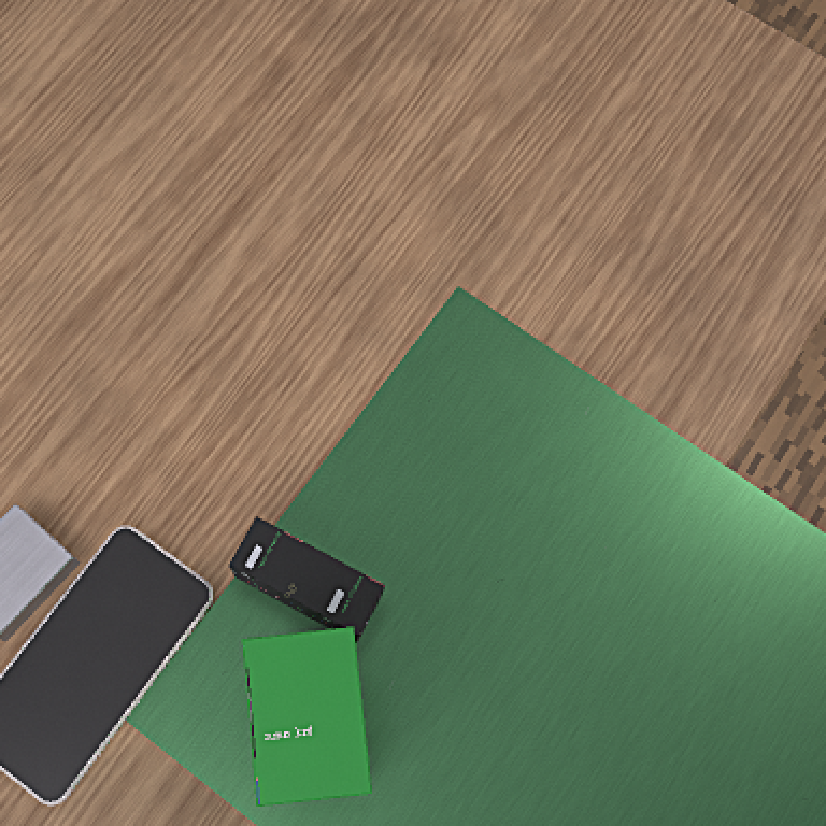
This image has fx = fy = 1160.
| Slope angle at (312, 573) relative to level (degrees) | 0 |
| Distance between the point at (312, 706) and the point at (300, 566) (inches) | 5 |
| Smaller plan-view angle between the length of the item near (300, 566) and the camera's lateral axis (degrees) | 27 |
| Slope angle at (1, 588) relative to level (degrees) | 0 |
